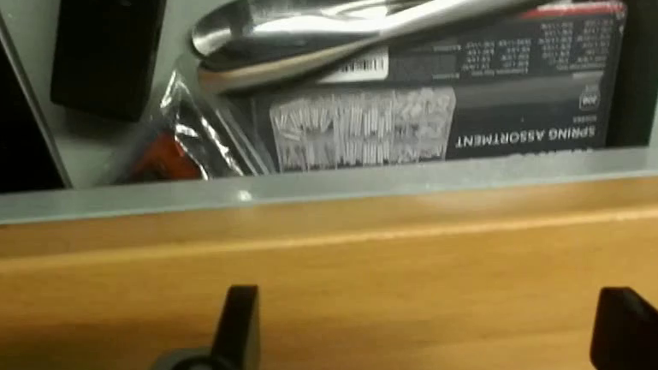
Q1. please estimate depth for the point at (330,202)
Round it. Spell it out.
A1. twenty-seven centimetres

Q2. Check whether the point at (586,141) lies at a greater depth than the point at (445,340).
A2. yes

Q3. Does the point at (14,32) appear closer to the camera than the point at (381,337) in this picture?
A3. no

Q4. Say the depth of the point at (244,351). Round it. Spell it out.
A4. twelve centimetres

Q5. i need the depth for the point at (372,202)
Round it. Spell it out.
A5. twenty-seven centimetres

